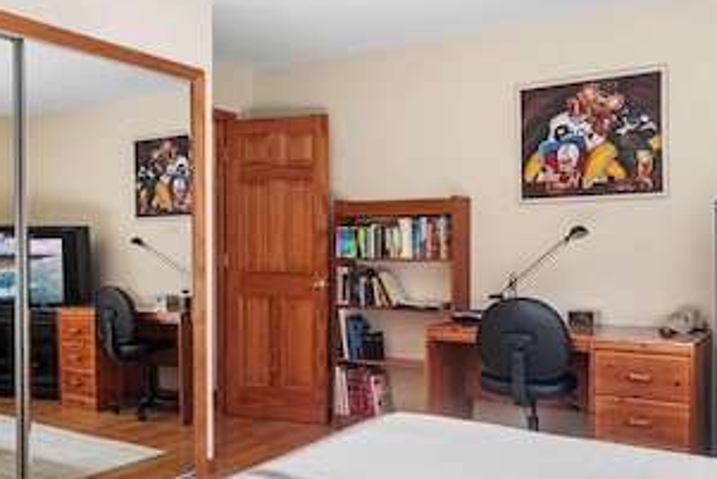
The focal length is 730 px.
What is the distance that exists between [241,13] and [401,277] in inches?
73.5

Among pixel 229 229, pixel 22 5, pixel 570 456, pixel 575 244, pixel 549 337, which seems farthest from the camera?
pixel 229 229

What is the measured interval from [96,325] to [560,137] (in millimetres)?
2686

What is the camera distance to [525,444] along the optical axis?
2160 millimetres

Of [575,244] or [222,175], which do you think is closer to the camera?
[575,244]

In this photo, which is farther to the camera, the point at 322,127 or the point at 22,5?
the point at 322,127

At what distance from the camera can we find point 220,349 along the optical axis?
495cm

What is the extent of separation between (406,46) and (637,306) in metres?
2.12

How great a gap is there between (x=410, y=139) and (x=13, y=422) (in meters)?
2.85

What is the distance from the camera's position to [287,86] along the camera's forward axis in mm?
5190

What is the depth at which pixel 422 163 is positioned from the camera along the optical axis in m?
4.63

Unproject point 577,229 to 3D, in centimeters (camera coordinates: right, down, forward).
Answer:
(119, -5, 404)

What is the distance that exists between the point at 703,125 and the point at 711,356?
1181mm

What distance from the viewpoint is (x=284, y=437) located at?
4.37m

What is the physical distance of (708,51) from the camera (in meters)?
3.82

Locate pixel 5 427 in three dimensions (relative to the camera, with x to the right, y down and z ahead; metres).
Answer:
(-1.45, 0.77, 2.90)

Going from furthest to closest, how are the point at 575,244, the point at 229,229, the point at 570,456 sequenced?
the point at 229,229 > the point at 575,244 > the point at 570,456

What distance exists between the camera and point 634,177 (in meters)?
3.97

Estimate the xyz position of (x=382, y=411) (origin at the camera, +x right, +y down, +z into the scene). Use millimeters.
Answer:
(146, 1092, 4586)

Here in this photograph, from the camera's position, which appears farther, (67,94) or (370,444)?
(67,94)

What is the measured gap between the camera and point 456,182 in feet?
14.8

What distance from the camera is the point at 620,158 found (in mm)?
4011

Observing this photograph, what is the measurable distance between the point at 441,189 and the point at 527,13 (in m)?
1.12
